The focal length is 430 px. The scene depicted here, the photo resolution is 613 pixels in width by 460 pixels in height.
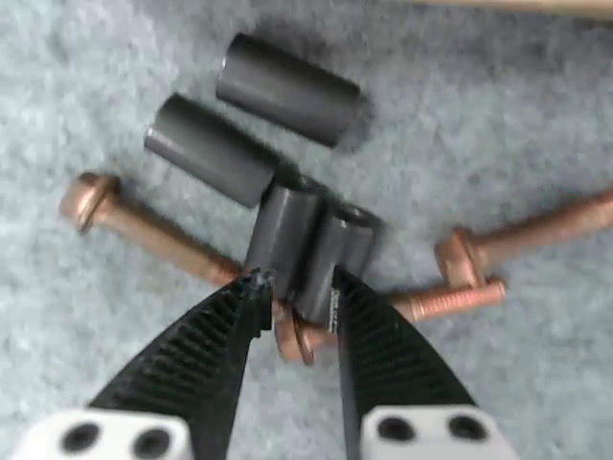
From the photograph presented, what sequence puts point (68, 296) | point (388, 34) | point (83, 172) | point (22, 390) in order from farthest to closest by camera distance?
point (22, 390)
point (68, 296)
point (83, 172)
point (388, 34)

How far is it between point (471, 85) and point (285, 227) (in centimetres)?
6.1

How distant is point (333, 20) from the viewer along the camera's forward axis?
107 mm

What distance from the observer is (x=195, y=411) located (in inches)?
3.20

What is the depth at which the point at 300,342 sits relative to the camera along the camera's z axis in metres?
0.139

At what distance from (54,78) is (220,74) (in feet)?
0.163

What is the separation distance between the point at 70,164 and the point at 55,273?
41mm

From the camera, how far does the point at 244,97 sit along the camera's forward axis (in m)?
0.105

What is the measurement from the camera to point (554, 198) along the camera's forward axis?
122mm

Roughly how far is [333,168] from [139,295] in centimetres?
7.9

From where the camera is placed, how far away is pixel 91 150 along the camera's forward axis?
0.126 meters

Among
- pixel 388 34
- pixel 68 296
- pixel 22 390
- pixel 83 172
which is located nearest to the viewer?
pixel 388 34

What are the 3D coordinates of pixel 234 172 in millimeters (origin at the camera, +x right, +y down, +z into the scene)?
(-17, -14, 113)

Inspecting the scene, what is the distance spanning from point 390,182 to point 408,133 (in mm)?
14

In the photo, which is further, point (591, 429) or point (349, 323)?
point (591, 429)

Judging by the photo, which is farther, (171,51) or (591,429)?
(591,429)

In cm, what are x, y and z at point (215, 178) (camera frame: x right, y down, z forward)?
(-2.2, -1.2, 11.5)

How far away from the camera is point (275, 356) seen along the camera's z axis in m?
0.154

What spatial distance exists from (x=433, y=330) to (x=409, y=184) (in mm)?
53

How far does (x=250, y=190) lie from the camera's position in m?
0.115

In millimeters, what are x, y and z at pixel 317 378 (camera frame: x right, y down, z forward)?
(6, 56, 157)

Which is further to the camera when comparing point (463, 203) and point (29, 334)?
point (29, 334)

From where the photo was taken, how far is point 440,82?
4.39 inches
